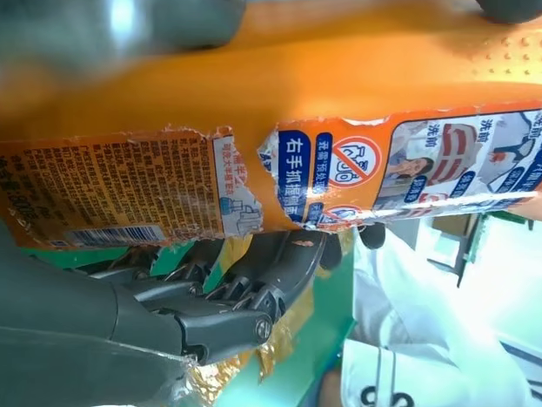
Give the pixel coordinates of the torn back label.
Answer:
(120,191)

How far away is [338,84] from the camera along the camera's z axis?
93 millimetres

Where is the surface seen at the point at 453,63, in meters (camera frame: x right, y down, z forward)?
(0.044, -0.034, 0.096)

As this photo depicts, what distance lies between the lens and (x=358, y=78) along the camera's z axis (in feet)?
0.31

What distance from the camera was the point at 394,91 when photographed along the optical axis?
9.5cm

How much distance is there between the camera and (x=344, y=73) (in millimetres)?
93

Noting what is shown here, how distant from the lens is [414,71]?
9.5 cm

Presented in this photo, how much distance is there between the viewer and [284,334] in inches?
24.74

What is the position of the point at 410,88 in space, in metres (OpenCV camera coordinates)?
(0.034, -0.028, 0.095)

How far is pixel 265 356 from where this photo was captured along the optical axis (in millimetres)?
588

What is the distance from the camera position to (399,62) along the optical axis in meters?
0.10
